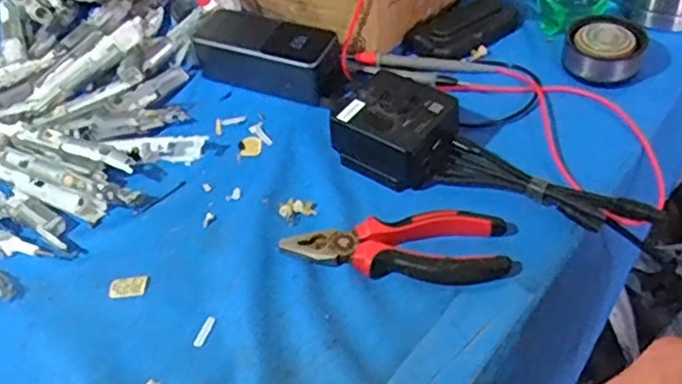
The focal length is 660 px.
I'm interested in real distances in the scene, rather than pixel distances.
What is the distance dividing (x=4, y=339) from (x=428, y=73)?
0.398 metres

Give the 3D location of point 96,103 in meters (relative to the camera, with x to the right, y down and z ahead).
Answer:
(-0.209, -0.075, 0.561)

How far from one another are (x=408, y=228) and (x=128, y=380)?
21.2 cm

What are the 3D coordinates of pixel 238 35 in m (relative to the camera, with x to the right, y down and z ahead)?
(-0.094, -0.143, 0.599)

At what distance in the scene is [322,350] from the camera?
0.419m

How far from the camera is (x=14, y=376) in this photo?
1.394 feet

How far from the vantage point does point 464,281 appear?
0.445 metres

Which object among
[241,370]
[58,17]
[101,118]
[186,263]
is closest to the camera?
[241,370]

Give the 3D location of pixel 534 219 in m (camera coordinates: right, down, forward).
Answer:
(0.142, 0.020, 0.483)

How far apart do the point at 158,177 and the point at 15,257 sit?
0.123 meters

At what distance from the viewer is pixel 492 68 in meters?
0.601

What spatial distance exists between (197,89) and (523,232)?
0.328m

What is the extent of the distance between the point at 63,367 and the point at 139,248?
4.00 inches

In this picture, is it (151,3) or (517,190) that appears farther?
(151,3)

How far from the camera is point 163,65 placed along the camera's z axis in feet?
2.074

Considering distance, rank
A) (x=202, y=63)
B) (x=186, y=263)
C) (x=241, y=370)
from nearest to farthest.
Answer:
1. (x=241, y=370)
2. (x=186, y=263)
3. (x=202, y=63)

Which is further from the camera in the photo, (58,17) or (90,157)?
(58,17)

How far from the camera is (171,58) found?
0.632 meters

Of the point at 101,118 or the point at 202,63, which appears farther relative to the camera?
the point at 202,63

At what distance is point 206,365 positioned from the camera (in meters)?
0.422

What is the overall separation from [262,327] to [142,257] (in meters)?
0.114

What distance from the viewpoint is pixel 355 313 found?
1.435 ft

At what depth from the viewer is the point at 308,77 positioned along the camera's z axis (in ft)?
1.883
